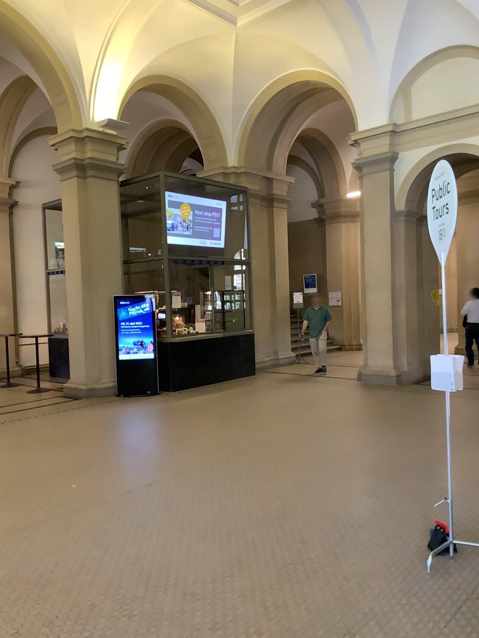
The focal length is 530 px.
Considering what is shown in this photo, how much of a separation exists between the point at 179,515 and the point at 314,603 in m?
1.46

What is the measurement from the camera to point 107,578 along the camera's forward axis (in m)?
3.17

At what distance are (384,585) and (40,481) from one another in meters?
3.23

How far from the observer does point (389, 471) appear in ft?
15.8

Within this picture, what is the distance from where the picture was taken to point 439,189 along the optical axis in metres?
3.21

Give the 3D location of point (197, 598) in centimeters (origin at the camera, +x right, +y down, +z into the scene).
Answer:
(-23, 159, 295)

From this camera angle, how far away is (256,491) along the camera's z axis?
4520mm

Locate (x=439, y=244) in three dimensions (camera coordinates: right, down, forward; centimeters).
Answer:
(128, -43, 339)

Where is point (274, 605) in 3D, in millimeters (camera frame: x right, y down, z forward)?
(194, 1585, 2861)

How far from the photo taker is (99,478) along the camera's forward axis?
4918 millimetres

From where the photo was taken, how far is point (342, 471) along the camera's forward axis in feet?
16.1

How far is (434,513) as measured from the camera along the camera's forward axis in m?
3.86

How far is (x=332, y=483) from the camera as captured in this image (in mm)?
4605

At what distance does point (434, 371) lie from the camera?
10.7 feet
